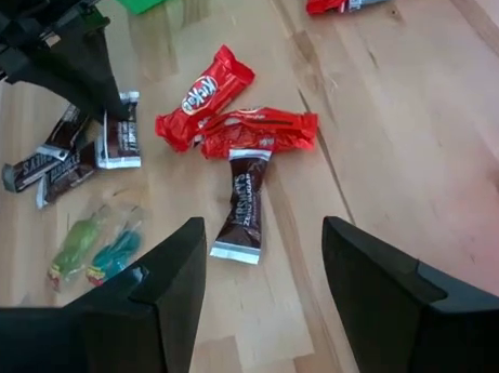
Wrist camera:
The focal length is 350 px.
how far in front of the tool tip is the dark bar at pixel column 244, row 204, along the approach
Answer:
approx. 109 mm
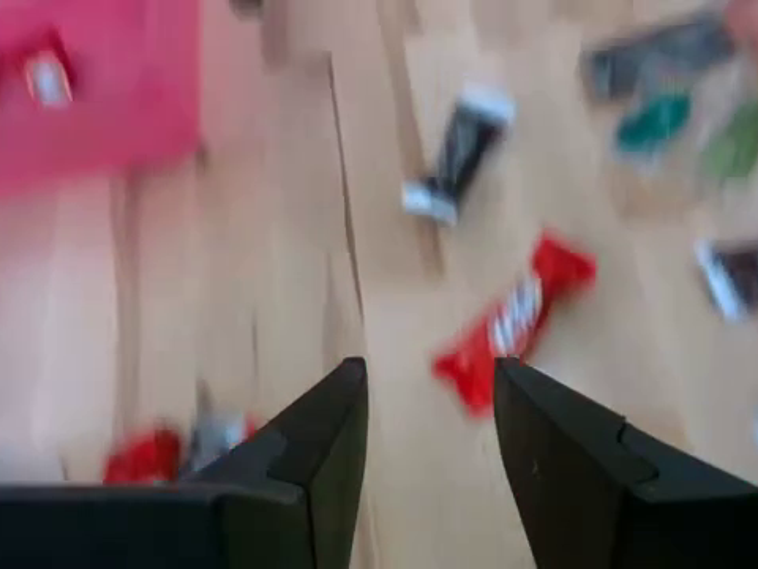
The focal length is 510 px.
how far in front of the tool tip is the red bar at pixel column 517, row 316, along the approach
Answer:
approx. 106 mm
